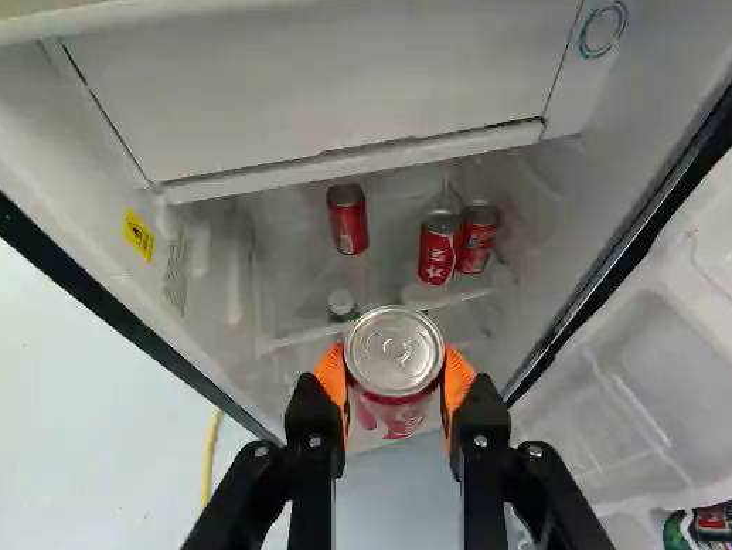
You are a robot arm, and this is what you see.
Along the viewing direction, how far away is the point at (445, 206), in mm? 691 millimeters
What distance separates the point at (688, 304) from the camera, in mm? 209 millimeters
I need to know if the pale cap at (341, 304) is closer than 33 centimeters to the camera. no
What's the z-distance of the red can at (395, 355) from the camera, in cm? 17.7 centimeters
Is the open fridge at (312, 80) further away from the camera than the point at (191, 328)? no
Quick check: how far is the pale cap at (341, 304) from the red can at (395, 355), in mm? 353 millimeters
